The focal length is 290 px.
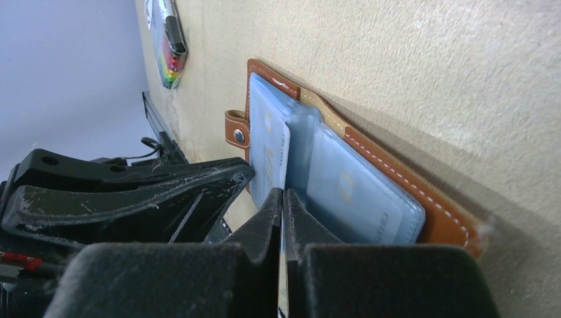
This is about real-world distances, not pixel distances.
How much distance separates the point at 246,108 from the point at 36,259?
0.133 meters

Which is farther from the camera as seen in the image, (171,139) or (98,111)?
(98,111)

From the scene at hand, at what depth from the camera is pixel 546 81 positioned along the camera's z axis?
0.065 meters

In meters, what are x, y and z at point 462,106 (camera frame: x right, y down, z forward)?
(0.051, -0.016, 0.082)

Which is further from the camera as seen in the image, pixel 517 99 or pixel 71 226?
pixel 71 226

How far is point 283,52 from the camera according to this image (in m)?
0.153

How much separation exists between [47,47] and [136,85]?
0.531ft

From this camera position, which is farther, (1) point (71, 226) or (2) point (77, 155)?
(2) point (77, 155)

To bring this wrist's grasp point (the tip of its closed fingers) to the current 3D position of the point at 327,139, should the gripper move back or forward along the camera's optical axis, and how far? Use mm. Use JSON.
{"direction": "back", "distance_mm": 27}

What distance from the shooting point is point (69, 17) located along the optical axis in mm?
523

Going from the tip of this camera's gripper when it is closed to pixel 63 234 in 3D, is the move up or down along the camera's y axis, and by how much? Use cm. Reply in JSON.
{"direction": "down", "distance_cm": 1.8}

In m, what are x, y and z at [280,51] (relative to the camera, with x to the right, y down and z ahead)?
(-0.003, -0.061, 0.155)

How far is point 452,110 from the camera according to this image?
0.278ft

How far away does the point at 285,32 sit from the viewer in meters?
0.147

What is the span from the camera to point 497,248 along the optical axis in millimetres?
82

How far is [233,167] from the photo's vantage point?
0.187 m

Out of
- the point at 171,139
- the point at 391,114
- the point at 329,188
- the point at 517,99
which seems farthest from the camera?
the point at 171,139

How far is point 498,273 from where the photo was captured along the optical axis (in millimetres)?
83

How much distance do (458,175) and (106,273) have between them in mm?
92

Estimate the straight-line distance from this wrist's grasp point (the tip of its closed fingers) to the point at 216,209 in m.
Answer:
0.062

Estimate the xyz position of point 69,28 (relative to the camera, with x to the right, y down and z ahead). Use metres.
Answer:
(-0.406, -0.252, 0.531)

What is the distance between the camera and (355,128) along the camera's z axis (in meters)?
0.120

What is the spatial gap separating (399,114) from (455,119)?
20 millimetres

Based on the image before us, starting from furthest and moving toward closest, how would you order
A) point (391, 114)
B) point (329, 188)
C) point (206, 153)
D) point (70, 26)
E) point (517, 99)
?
1. point (70, 26)
2. point (206, 153)
3. point (329, 188)
4. point (391, 114)
5. point (517, 99)

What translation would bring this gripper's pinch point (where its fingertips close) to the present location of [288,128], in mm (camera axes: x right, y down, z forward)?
(3, -31, -17)

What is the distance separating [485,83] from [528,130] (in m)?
0.016

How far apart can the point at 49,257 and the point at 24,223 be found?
0.019 meters
